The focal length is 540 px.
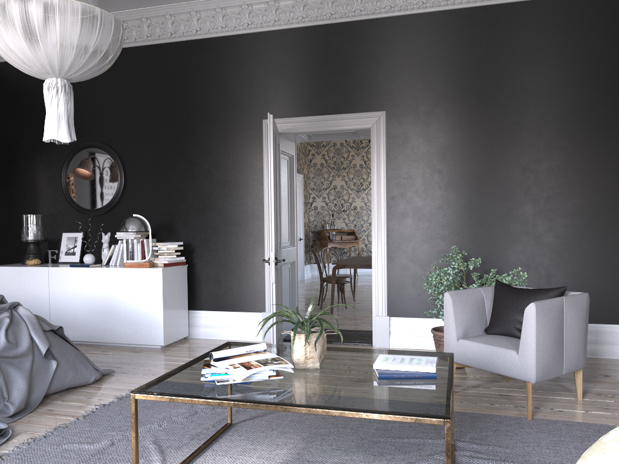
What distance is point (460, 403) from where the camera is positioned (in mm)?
3956

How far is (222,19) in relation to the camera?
6115 millimetres

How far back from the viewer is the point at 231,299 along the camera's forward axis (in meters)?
6.28

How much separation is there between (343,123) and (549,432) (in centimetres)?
369

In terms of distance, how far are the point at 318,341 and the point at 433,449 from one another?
1.01 meters

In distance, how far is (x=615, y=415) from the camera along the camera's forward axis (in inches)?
145

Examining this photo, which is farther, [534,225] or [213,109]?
[213,109]

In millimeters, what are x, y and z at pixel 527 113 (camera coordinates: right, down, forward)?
(2171, -1284, 5340)

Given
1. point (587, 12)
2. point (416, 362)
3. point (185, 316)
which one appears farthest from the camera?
point (185, 316)

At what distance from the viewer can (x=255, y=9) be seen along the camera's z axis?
602 centimetres

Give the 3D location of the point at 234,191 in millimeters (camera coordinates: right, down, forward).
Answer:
(-866, -598, 6217)

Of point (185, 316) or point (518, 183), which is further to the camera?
point (185, 316)

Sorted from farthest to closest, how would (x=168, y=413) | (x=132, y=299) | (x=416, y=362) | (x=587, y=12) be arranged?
(x=132, y=299)
(x=587, y=12)
(x=168, y=413)
(x=416, y=362)

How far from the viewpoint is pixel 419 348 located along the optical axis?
18.6 feet

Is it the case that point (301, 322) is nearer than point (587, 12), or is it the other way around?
point (301, 322)

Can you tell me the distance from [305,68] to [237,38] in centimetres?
91

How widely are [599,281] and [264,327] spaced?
3.51m

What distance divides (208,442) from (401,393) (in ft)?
4.62

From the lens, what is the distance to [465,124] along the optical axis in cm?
550

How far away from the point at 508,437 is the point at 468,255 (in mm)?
2519

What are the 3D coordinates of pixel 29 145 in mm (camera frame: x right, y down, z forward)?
(-3643, -1267, 6969)

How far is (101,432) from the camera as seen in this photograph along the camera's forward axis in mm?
3469

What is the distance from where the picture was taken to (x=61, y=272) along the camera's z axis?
612cm
